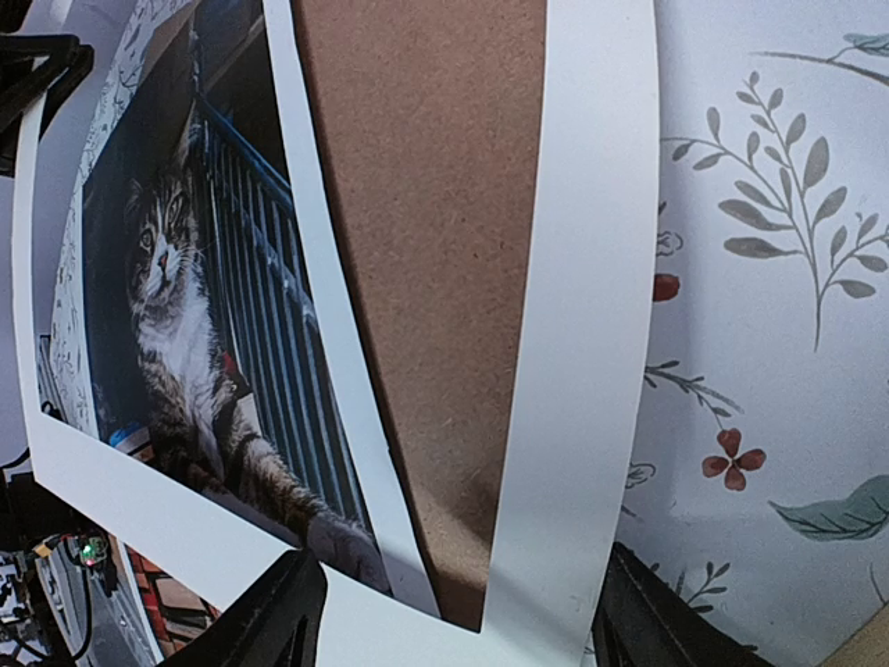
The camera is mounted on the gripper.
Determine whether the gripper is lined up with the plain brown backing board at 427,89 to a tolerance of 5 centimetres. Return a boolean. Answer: False
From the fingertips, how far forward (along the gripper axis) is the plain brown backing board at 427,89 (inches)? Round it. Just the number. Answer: 3
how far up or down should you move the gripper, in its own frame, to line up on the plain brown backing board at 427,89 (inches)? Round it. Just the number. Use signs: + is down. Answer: -4
